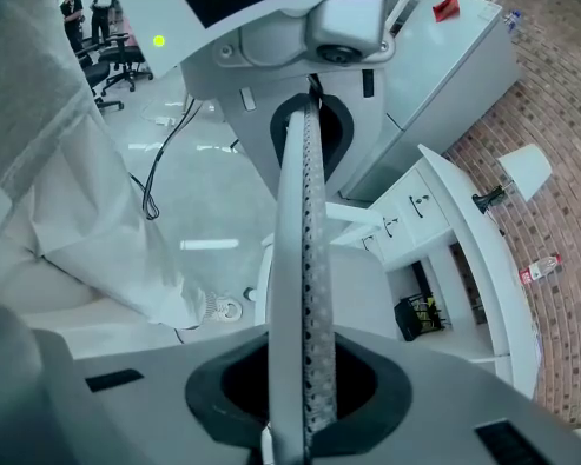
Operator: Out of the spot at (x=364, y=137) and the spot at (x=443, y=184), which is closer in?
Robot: the spot at (x=364, y=137)
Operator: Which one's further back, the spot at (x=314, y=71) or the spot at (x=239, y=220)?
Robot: the spot at (x=239, y=220)
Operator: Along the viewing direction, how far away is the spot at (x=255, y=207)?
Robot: roughly 106.0 cm
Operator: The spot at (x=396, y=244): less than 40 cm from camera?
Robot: nope
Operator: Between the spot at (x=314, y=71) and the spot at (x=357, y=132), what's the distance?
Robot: roughly 4.3 cm
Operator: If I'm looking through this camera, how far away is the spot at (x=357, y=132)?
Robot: roughly 9.5 cm
